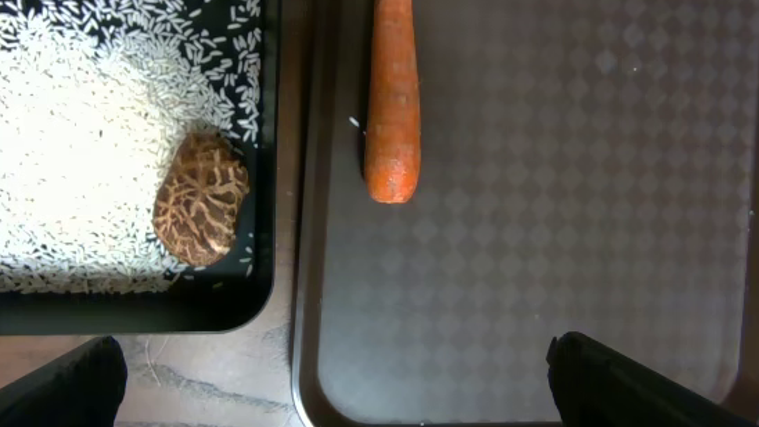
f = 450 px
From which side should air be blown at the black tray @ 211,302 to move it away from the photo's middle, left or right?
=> right
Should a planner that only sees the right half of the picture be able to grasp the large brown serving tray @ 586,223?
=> yes
